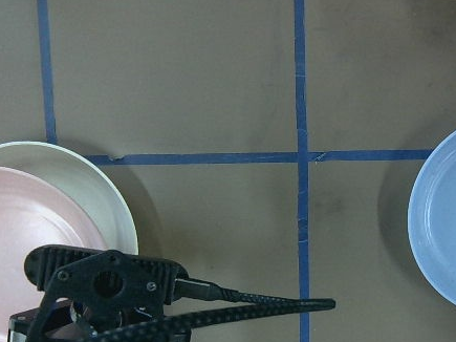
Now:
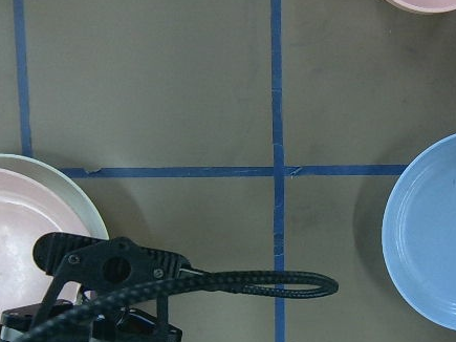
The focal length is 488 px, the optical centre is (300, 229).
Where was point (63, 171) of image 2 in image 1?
[88, 158]
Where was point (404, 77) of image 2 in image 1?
[428, 60]
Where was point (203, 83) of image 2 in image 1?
[227, 68]
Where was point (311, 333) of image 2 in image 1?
[336, 319]
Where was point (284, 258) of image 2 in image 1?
[308, 245]
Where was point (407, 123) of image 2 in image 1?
[432, 106]
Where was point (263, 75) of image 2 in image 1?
[287, 59]
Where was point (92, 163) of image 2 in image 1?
[116, 150]
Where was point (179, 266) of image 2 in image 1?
moved
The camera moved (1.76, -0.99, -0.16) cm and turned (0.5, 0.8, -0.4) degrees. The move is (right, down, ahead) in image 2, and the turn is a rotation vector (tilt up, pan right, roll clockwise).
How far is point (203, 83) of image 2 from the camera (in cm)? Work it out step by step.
Match in image 1: (227, 68)
Lens distortion: small
Corrected for the turn = (227, 68) rotated by (-0.5, -0.8, 0.4) degrees = (221, 72)
Shift in x = 221 - 203 = 18 px
Pixels from centre = 221 - 300 = -79 px
Depth = (focal length × move right - pixels from centre × move ahead) / shift = (488 × 1.76 - (-79) × (-0.16)) / 18 = (858.88 - 12.64) / 18 = 846.24 / 18 = 47.0 cm
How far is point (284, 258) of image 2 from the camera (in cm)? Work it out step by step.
Match in image 1: (308, 245)
Lens distortion: small
Corrected for the turn = (308, 245) rotated by (-0.5, -0.8, 0.4) degrees = (301, 249)
Shift in x = 301 - 284 = 17 px
Pixels from centre = 301 - 300 = 1 px
Depth = (focal length × move right - pixels from centre × move ahead) / shift = (488 × 1.76 - 1 × (-0.16)) / 17 = (858.88 - (-0.16)) / 17 = 859.04 / 17 = 50.5 cm
